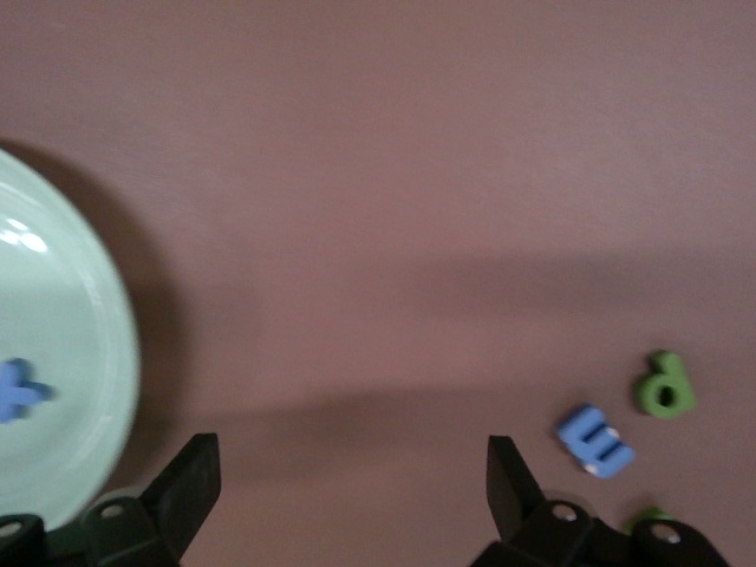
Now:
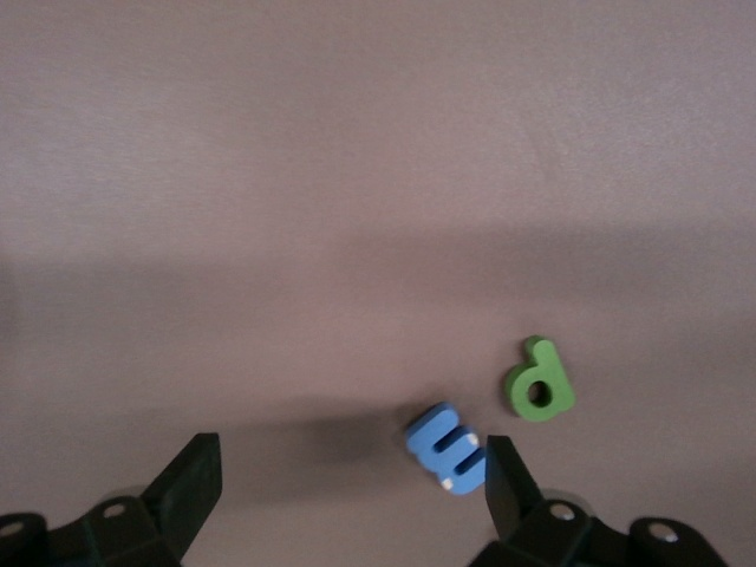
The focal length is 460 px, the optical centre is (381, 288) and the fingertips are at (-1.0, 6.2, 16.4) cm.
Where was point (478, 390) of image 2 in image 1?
[615, 393]
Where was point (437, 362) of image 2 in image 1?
[583, 369]
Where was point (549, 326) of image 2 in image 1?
[673, 341]
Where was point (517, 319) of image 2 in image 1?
[643, 335]
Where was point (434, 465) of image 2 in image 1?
[581, 453]
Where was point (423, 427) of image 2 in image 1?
[572, 421]
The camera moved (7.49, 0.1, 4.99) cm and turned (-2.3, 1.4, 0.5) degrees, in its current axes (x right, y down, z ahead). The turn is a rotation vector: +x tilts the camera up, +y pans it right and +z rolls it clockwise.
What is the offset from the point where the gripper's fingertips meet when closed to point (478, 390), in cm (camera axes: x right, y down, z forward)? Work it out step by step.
Same point in image 1: (615, 393)
Lens distortion: small
Corrected for the turn = (615, 393) rotated by (2.3, -1.4, -0.5) degrees = (600, 371)
Parallax in x = 600 - 478 = 122 px
Pixels from centre = 600 - 381 = 219 px
Depth = (focal length * move right - pixels from centre * move ahead) / parallax = (460 * 7.49 - 219 * 4.99) / 122 = (3445.4 - 1092.81) / 122 = 2352.59 / 122 = 19.3 cm
Right of the camera = (x - centre x) * depth / focal length = (478 - 381) * 19.3 / 460 = 4.1 cm
Down from the camera = (y - centre y) * depth / focal length = (390 - 288) * 19.3 / 460 = 4.3 cm
Offset = (right, down, depth) - fingertips = (4.1, 4.3, 19.3) - (-1.0, 6.2, 16.4) = (5.1, -1.9, 2.9) cm
If I closed now, would that point be between the fingertips? no
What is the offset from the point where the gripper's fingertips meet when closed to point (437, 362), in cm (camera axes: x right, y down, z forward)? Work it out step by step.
Same point in image 1: (583, 369)
Lens distortion: small
Corrected for the turn = (583, 369) rotated by (2.3, -1.4, -0.5) degrees = (569, 348)
Parallax in x = 569 - 437 = 132 px
Pixels from centre = 569 - 381 = 188 px
Depth = (focal length * move right - pixels from centre * move ahead) / parallax = (460 * 7.49 - 188 * 4.99) / 132 = (3445.4 - 938.12) / 132 = 2507.28 / 132 = 19.0 cm
Right of the camera = (x - centre x) * depth / focal length = (437 - 381) * 19.0 / 460 = 2.3 cm
Down from the camera = (y - centre y) * depth / focal length = (362 - 288) * 19.0 / 460 = 3.1 cm
Offset = (right, down, depth) - fingertips = (2.3, 3.1, 19.0) - (-1.0, 6.2, 16.4) = (3.3, -3.1, 2.6) cm
If I closed now, would that point be between the fingertips? no
